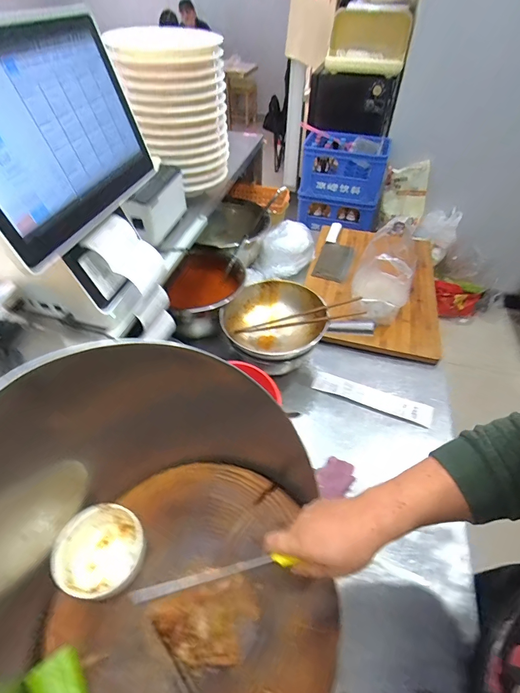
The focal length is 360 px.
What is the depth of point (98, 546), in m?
0.460
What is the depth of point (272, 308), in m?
0.785
